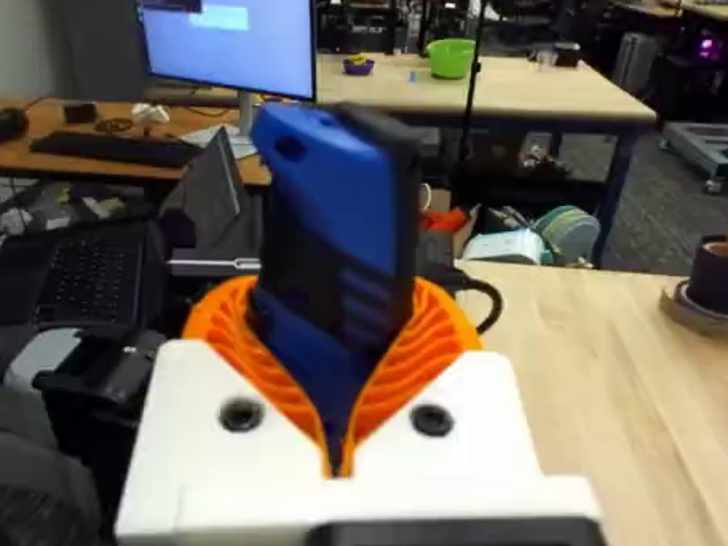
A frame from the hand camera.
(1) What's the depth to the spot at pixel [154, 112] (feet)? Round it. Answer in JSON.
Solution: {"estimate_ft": 5}
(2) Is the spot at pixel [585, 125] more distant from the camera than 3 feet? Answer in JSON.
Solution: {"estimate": true}
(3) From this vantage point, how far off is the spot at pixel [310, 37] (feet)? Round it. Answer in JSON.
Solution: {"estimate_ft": 5}
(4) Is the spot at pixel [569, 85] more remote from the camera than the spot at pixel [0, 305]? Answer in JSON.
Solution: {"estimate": true}
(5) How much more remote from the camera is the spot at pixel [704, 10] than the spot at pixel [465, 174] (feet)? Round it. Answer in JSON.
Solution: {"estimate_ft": 7}
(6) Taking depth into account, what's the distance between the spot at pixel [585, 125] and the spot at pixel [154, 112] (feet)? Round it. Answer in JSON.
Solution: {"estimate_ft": 5}
